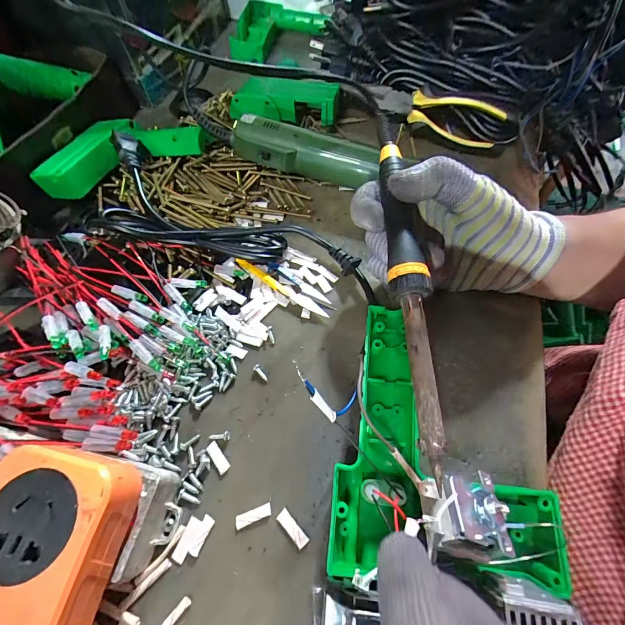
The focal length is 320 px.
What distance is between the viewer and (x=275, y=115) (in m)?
0.35

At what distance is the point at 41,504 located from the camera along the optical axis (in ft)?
0.47

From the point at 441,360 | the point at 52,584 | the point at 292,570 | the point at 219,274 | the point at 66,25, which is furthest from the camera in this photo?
the point at 66,25

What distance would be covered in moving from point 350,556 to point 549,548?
0.340 ft

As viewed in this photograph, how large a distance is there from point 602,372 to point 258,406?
0.741 ft

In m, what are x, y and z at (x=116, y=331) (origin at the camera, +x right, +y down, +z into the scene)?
(-0.136, 0.013, 0.226)

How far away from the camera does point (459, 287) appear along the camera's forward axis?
24.6 cm

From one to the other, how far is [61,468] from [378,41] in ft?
1.46

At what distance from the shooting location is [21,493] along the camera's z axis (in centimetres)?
14.5

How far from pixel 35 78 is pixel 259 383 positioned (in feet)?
1.24

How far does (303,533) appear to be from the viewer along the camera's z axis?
0.622 ft

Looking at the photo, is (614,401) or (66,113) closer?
(614,401)

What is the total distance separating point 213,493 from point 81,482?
0.08 metres

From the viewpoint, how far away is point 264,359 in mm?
247

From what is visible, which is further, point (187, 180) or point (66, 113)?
point (66, 113)

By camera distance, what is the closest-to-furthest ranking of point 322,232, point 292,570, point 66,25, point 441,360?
1. point 292,570
2. point 441,360
3. point 322,232
4. point 66,25

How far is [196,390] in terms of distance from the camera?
9.11 inches

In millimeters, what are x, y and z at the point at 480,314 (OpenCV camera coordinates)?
(136, 2, 262)

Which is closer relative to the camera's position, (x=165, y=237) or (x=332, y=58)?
(x=165, y=237)

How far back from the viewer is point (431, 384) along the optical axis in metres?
0.17

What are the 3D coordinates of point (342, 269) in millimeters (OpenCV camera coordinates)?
(25, -36, 273)

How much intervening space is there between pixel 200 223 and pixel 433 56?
0.934ft

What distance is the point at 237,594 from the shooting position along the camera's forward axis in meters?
0.18
